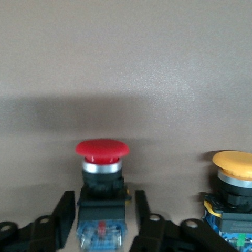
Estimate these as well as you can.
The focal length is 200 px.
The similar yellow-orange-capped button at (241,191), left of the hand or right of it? Going by the photo, right.
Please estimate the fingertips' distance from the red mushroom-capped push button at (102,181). 1.5in.
